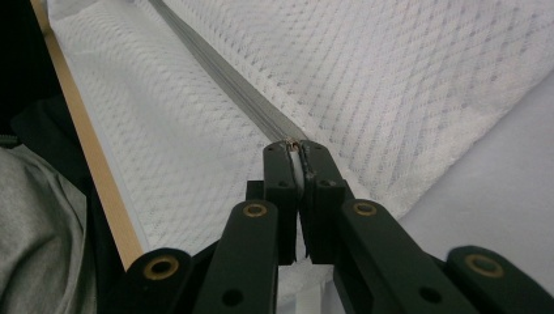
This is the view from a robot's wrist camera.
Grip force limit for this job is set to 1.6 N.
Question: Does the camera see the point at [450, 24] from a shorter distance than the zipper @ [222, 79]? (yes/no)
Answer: yes

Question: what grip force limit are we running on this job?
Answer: 1.6 N

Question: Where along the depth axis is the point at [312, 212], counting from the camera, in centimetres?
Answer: 7.7 cm

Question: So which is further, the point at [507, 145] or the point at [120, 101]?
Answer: the point at [120, 101]

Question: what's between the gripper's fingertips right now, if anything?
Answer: the zipper's pull end

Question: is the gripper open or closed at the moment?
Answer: It's closed, or very nearly, with the fingertips together.

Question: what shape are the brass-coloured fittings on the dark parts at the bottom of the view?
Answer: round, ring-shaped

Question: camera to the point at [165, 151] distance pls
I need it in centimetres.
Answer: 17.8 cm

